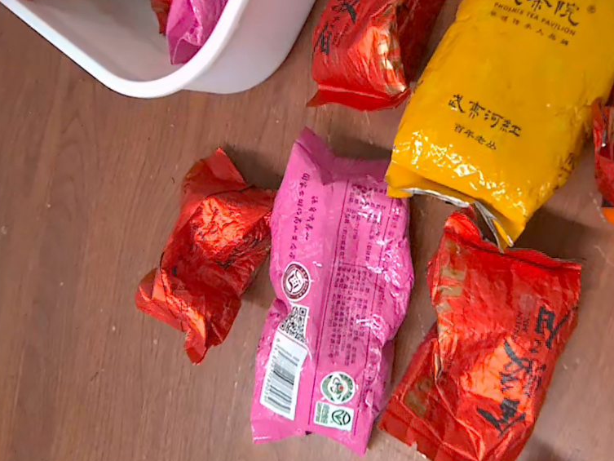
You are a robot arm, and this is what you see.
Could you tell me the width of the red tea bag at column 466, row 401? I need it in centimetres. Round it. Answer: I'd say 5 cm.
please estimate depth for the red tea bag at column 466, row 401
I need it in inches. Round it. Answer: Roughly 8 in from the viewpoint.
